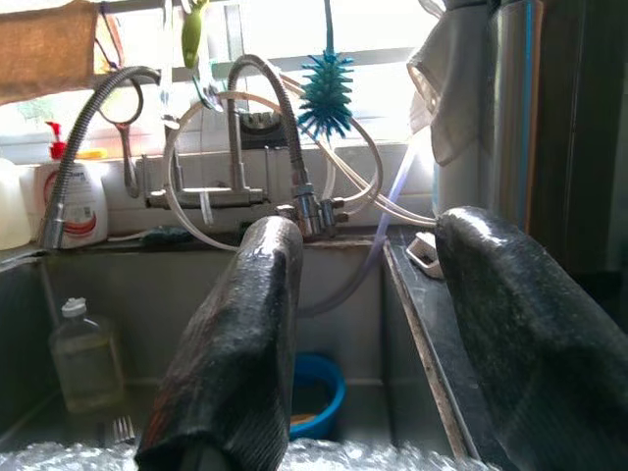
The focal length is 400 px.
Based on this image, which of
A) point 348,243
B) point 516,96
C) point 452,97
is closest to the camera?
point 516,96

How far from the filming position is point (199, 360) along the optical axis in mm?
56

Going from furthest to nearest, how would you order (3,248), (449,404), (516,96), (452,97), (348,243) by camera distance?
(3,248) > (348,243) > (452,97) > (516,96) > (449,404)

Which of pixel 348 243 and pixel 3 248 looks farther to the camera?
pixel 3 248

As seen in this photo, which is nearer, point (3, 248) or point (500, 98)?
point (500, 98)

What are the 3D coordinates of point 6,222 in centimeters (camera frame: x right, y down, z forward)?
(-48.4, -0.8, 62.1)

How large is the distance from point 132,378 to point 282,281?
0.647 metres

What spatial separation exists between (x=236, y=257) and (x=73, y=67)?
68.0cm

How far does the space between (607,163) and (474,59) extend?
16.4 cm

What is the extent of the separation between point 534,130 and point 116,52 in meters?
0.599

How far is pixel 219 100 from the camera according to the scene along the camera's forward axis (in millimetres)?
540

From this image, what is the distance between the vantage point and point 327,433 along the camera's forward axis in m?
0.465

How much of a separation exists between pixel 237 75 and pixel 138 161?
8.60 inches

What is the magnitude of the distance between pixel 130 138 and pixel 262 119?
218 mm

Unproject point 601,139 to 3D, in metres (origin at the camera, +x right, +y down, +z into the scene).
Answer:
(0.235, -0.070, 0.304)

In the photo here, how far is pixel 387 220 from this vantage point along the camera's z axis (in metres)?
0.520

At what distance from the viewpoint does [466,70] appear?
39.4cm

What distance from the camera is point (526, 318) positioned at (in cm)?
6.0

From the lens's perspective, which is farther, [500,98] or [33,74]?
[33,74]

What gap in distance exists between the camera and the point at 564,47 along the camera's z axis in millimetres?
297

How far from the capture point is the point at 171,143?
0.548 m

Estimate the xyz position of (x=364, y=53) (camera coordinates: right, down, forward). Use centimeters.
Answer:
(8.3, -25.5, 56.5)

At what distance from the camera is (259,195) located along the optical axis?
21.78 inches
